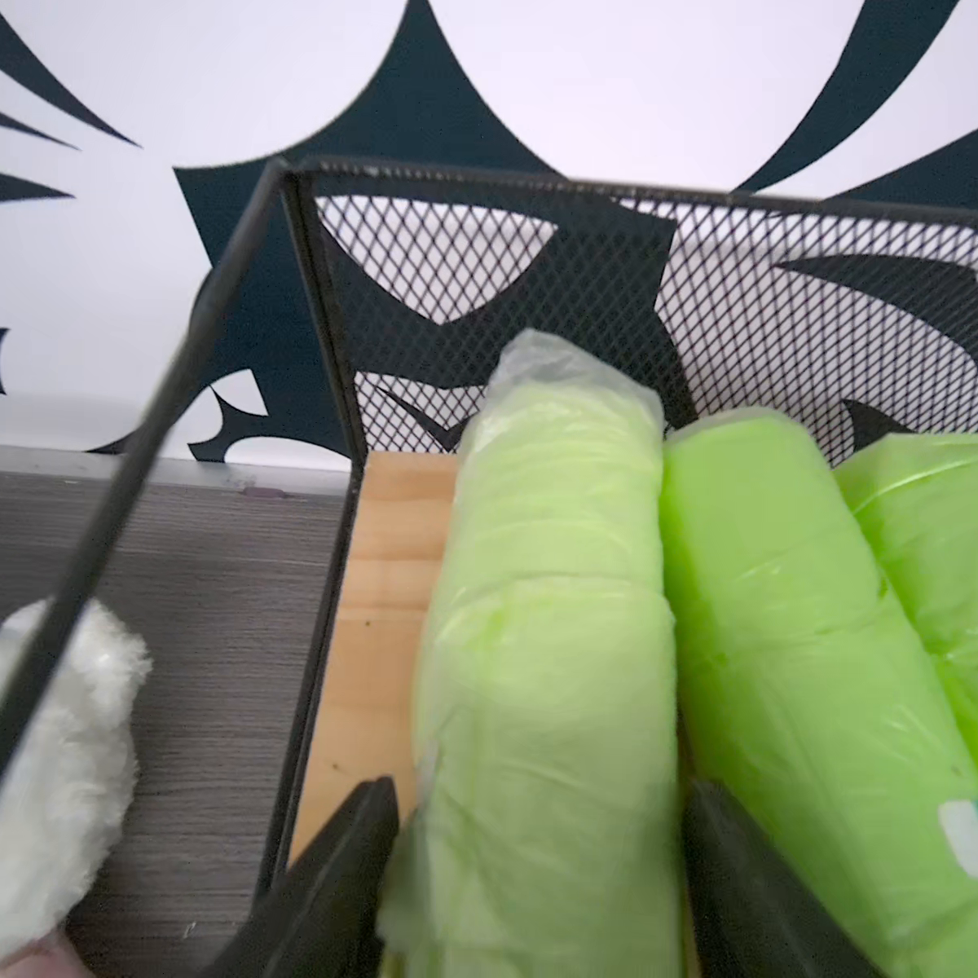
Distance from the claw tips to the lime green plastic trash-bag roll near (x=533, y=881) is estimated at 2 cm.
